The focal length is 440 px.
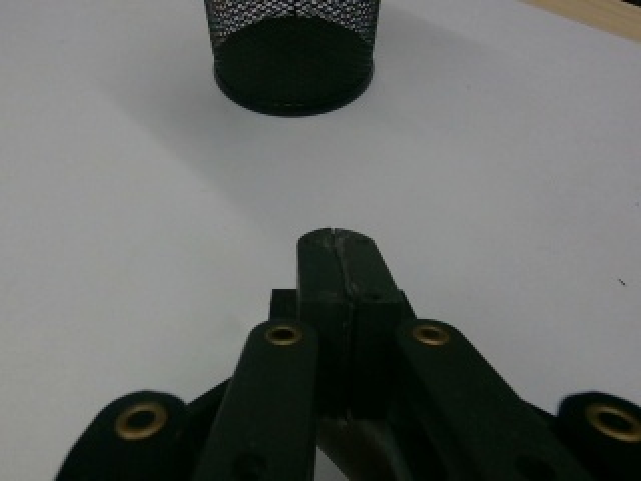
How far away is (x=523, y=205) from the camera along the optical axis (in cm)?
17.9

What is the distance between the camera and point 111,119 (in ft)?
0.67

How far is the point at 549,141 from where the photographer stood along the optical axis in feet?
0.67

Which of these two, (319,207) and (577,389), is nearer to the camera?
(577,389)

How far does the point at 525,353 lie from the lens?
14.2cm

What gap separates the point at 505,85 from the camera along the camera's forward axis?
0.23 meters

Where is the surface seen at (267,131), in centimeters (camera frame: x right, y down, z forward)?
(-2.5, -5.1, 20.2)

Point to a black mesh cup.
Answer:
(293, 51)

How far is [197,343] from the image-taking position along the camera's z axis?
14.0 cm

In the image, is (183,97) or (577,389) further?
(183,97)

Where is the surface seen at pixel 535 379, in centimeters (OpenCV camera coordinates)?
(6.6, 4.3, 13.8)

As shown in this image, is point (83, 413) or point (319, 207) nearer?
point (83, 413)

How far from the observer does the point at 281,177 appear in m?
0.18

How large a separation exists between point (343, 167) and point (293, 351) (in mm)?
134

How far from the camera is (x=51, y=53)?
23.6 cm

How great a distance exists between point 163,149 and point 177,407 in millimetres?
158

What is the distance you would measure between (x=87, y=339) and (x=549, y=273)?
0.532 ft

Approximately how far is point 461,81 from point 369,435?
0.20 m
